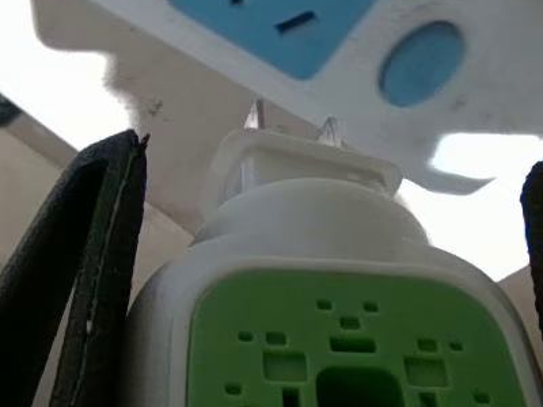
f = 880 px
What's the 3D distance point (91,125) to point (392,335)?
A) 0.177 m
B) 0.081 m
A) 0.177 m
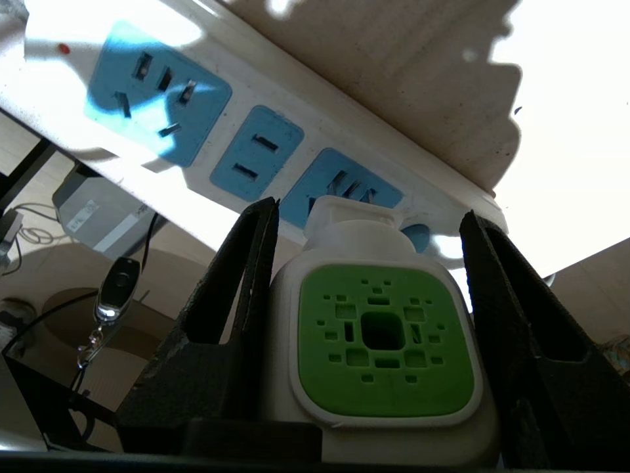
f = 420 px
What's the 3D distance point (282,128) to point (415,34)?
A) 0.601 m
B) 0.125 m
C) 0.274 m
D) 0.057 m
D) 0.057 m
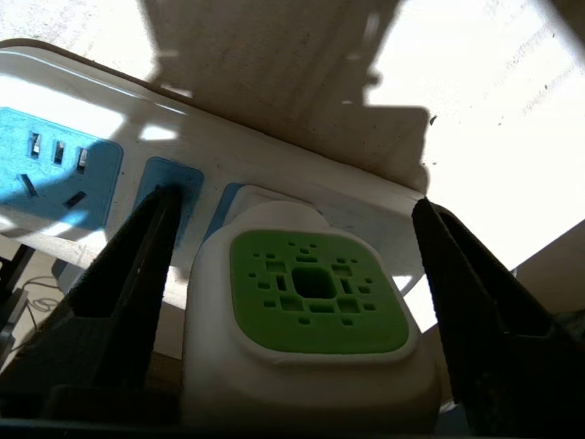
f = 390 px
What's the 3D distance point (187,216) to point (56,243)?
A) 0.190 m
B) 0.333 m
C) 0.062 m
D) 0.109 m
C) 0.062 m
